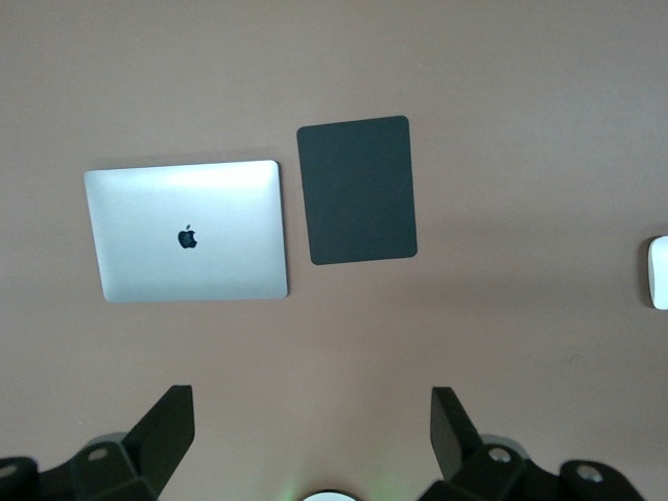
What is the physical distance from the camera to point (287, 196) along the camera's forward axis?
612mm

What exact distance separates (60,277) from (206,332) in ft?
0.847

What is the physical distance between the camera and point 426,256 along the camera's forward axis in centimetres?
61.6

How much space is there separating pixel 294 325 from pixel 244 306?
86 millimetres

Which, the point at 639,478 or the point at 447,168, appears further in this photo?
the point at 639,478

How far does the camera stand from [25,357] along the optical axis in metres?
0.693

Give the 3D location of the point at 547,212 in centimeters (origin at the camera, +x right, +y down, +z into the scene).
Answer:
(30.9, -6.3, 59.2)

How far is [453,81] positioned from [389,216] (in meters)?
0.208

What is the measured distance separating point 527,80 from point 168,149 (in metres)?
0.529

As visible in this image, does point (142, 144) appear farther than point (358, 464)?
No

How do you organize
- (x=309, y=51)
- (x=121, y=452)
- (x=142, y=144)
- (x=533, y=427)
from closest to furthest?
(x=121, y=452) → (x=309, y=51) → (x=142, y=144) → (x=533, y=427)

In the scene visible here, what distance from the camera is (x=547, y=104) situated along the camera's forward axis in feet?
1.849

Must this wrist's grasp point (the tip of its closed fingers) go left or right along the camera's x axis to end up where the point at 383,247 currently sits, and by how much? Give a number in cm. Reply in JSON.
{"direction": "right", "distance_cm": 8.1}

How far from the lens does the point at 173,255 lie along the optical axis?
0.636 metres

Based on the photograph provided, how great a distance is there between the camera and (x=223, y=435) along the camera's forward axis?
69.9cm

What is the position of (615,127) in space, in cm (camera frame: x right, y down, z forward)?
(39.1, -17.9, 56.4)

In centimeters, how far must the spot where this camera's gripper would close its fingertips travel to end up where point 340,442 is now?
58.2

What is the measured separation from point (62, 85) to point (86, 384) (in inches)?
19.28

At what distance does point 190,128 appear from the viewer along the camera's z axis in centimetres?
60.1

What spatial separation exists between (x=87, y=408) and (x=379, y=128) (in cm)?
68.6

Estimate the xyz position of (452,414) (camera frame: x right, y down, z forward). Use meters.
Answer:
(0.036, 0.050, 0.127)

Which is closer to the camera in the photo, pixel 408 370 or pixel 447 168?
pixel 447 168

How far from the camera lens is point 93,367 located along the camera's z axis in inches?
27.12

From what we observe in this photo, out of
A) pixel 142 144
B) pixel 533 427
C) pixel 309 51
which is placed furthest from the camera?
pixel 533 427

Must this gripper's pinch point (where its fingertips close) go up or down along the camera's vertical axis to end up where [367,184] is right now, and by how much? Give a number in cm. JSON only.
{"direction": "up", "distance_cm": 16.7}

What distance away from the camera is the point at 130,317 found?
667 millimetres

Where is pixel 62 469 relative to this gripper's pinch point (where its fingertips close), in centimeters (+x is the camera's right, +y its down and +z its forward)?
(-6.3, -0.5, -5.8)
